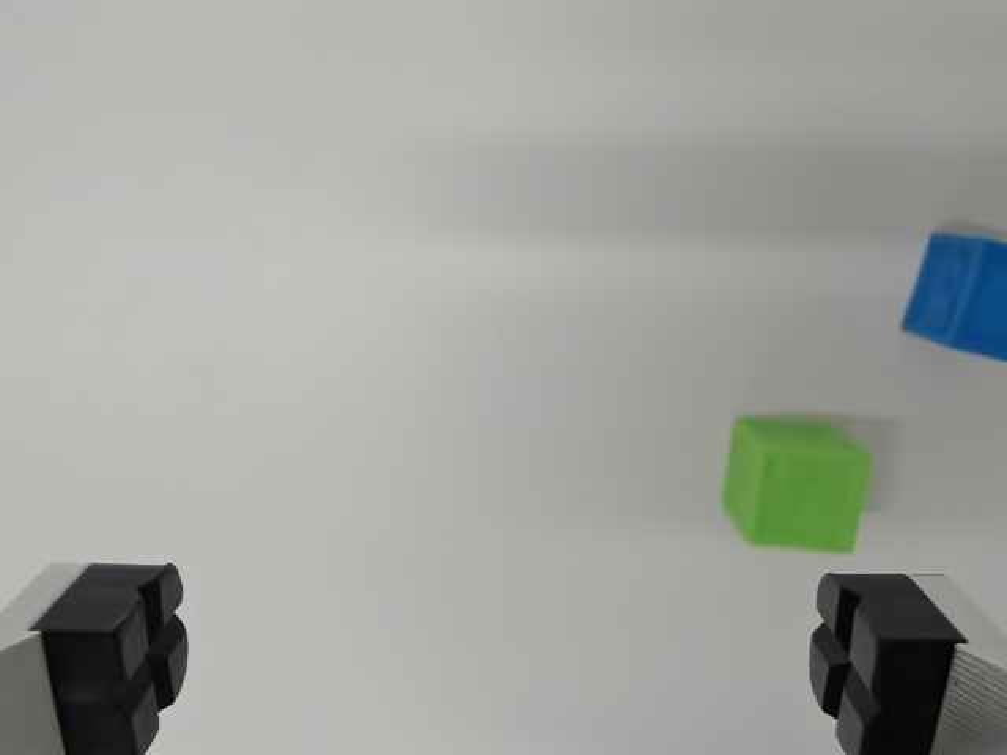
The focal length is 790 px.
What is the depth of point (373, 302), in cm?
44.2
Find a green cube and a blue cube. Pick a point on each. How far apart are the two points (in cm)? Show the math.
Green cube: pixel (795, 491), depth ≈ 40.6 cm
Blue cube: pixel (955, 310), depth ≈ 38.8 cm
Difference across the image ≈ 11.5 cm
Depth difference = 40.6 - 38.8 = 1.8 cm
Straight-line distance = √(difference across the image² + depth difference²) = √(11.5² + 1.8²) = 11.6 cm
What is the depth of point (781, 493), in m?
0.406
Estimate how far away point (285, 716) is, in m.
0.496
